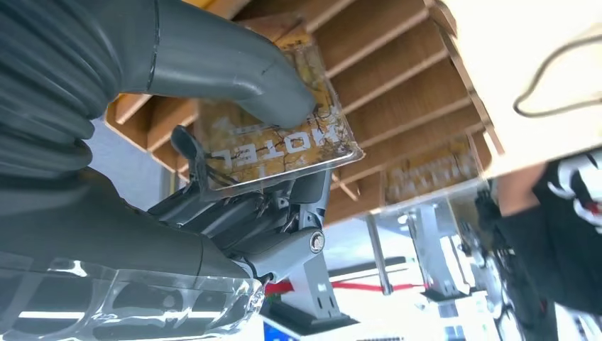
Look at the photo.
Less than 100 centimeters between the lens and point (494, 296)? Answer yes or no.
no
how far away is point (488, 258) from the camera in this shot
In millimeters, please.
1633
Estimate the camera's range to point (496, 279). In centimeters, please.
159.0
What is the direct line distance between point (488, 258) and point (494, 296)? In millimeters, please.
191
